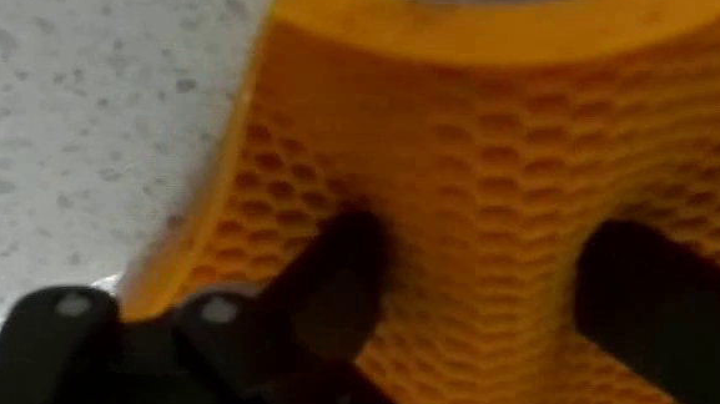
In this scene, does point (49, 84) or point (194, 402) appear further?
point (49, 84)

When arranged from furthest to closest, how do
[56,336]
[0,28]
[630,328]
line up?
[630,328] → [0,28] → [56,336]

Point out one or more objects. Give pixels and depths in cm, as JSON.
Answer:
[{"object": "mat", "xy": [620, 106], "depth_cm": 13.2}]

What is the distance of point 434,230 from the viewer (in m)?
0.15

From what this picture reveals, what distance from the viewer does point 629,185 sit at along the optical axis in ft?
0.48

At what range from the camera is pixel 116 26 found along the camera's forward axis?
0.431 ft

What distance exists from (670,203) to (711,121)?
0.70 inches

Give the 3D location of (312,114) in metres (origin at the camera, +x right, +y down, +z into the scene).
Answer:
(-0.007, -0.014, 0.139)

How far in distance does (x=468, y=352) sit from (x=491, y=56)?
0.06 meters

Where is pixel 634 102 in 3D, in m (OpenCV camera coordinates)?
(0.039, -0.014, 0.132)

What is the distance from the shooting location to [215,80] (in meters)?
0.14

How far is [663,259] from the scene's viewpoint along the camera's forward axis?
142 mm

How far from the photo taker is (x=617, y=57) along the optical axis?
0.13 metres

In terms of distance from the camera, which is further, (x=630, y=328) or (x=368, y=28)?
(x=630, y=328)

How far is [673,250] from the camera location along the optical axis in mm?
144

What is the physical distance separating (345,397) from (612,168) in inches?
2.48

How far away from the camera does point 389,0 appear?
130 mm

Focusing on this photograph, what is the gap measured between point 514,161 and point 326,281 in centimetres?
3.2
